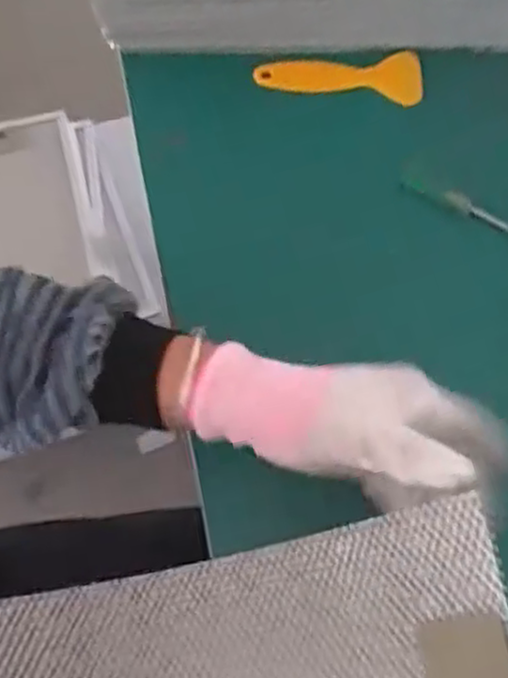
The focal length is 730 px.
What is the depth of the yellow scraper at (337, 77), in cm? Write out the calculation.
Edge pixels: (257, 85), (422, 72)
Actual span: about 12.6 cm
Span in the image = sqrt((422 - 257)^2 + (85 - 72)^2) = 166 px
Distance = focal length * actual span / span in the image = 730 * 12.6 / 166 = 55.4 cm
